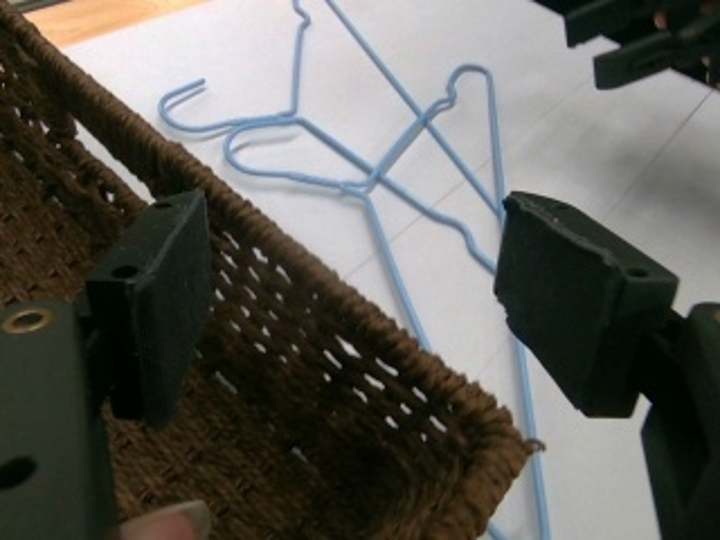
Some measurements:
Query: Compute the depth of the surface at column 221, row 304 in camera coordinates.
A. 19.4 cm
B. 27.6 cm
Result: A
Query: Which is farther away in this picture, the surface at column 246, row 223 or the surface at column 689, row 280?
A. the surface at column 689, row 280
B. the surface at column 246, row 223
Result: A
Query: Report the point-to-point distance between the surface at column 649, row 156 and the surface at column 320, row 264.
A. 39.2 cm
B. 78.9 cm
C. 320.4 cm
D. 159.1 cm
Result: A
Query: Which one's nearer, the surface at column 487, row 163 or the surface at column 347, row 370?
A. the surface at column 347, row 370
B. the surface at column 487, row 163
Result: A
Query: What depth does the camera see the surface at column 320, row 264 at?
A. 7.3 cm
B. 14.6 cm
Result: B
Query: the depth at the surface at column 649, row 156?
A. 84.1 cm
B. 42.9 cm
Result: B
